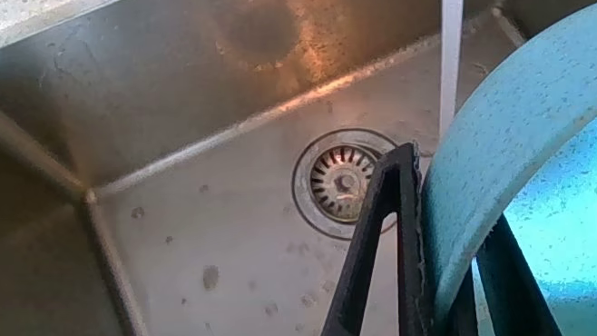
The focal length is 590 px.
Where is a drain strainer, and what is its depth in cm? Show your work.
Position in the image: (340, 156)
Opposite edges: (312, 224), (357, 129)
Span in pixels = sqrt((357 - 312)**2 + (224 - 129)**2) = 105 px
Real span ~ 10.7 cm
Depth = focal length * real span / span in pixels = 590 * 10.7 / 105 = 60.1 cm
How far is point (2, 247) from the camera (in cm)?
37.0
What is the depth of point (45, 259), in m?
0.415
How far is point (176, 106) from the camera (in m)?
0.516
